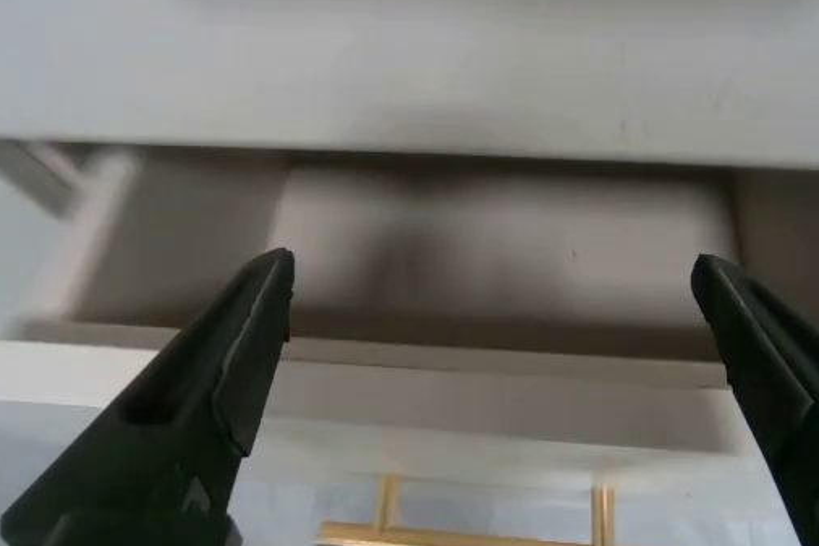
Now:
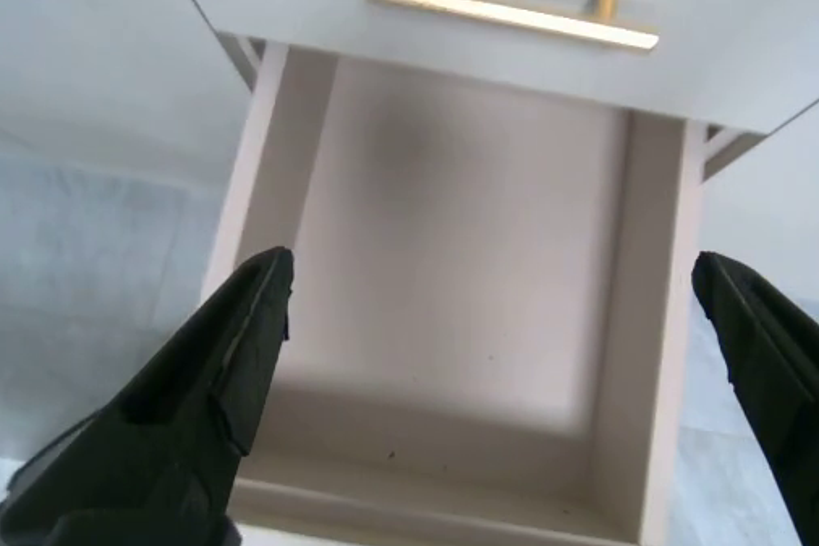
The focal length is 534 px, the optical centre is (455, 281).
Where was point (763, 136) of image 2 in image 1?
out of view
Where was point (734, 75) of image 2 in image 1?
out of view
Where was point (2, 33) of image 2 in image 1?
out of view
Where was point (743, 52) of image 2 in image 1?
out of view
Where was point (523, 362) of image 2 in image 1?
out of view
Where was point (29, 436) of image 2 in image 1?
out of view
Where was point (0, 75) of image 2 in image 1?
out of view
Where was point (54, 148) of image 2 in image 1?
out of view
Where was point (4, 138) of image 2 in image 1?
out of view
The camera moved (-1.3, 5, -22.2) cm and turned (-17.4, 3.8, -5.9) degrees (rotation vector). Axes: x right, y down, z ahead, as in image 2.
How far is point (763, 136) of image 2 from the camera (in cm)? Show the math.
Same point in image 1: out of view, so can't triangulate
Depth ≈ 43.0 cm
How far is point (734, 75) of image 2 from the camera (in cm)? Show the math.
Same point in image 1: out of view, so can't triangulate
Depth ≈ 35.7 cm
